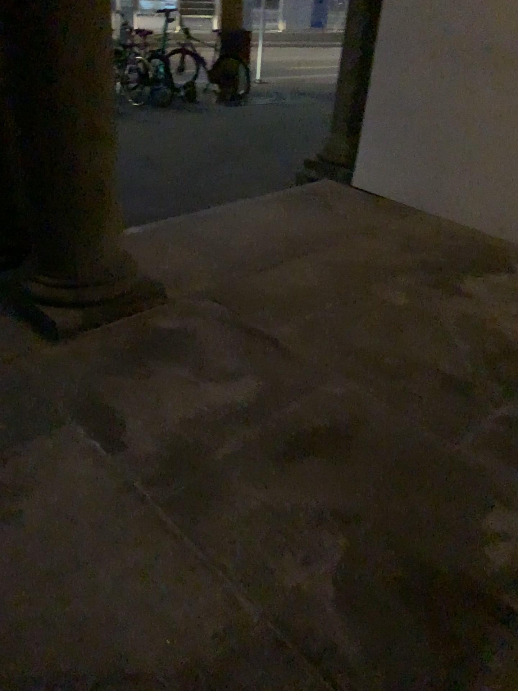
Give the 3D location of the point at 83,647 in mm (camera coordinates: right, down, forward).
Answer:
(-424, 754, 1391)

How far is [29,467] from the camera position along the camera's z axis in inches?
73.6

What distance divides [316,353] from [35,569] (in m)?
1.45

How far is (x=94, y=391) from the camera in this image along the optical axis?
2.23 m

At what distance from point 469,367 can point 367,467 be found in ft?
2.83

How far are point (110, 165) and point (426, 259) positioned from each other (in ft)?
6.69

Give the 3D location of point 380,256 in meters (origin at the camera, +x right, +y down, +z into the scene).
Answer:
(0.76, -0.51, 3.56)

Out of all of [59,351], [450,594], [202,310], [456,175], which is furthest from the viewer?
[456,175]

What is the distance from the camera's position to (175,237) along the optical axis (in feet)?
11.8

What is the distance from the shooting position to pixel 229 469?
1934 millimetres

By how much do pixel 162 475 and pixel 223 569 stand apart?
41 centimetres

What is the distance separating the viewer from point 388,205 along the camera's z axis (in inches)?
172

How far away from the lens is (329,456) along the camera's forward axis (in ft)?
6.68

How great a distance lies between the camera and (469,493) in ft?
6.33

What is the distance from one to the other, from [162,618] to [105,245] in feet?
5.44

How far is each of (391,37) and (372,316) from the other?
90.0 inches

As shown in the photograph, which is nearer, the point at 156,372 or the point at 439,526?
the point at 439,526

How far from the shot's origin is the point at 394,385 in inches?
94.7

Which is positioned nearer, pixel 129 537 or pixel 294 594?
pixel 294 594

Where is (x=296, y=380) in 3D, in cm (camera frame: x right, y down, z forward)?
(16, 18, 240)

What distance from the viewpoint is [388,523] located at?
70.6 inches

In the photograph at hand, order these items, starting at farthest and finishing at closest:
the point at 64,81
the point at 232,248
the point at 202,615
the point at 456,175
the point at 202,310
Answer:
1. the point at 456,175
2. the point at 232,248
3. the point at 202,310
4. the point at 64,81
5. the point at 202,615
